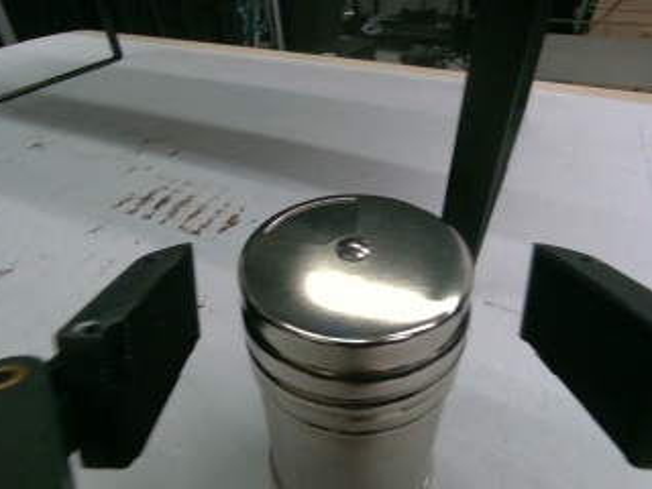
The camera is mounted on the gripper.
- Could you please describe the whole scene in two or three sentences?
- A shiny silver metal canister with a round lid stands between the two black jaws of an open gripper. It is on a pale tabletop with some brown marks, and there is a dark upright post behind it and a black frame at the left. The background beyond the table is dark and cluttered.
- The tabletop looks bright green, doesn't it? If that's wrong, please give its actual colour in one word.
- White
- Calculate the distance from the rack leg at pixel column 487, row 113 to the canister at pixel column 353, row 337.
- 9.6 cm
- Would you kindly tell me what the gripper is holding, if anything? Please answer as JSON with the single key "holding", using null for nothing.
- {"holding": null}
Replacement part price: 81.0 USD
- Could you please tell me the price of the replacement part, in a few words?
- 81.0 USD
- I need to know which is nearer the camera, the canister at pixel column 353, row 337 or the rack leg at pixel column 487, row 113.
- the canister
